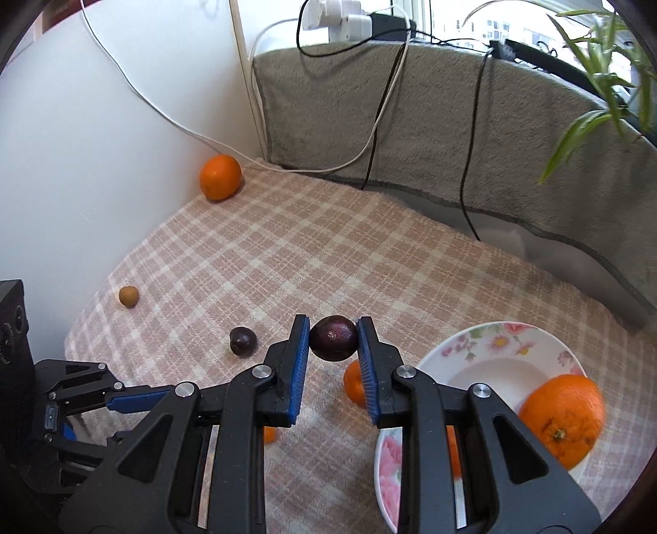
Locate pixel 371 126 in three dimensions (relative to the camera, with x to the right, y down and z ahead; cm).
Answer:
(5.0, -16.0, 27.3)

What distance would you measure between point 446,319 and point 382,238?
0.111 meters

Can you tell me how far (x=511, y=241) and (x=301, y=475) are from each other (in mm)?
315

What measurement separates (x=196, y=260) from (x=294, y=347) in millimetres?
230

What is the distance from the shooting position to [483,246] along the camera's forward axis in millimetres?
245

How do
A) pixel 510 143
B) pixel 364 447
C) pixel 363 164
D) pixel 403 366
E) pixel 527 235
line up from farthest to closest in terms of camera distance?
pixel 363 164 > pixel 527 235 > pixel 510 143 > pixel 364 447 > pixel 403 366

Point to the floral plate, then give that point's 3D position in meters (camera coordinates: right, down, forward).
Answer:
(492,345), at (0.118, 0.063, 0.149)

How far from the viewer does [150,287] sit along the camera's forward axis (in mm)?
248

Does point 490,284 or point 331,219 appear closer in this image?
point 490,284

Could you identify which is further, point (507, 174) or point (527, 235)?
point (527, 235)

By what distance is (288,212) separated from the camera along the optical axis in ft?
1.020

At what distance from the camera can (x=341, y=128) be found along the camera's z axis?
0.303 metres

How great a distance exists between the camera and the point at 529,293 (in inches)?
7.76

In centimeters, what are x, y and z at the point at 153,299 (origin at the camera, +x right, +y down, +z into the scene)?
(-20.3, 4.6, 23.6)

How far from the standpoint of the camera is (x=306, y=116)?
322mm

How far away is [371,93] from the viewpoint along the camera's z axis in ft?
0.784

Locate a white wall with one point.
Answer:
(82,164)

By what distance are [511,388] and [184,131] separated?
491 mm

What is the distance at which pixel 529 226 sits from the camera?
0.709ft
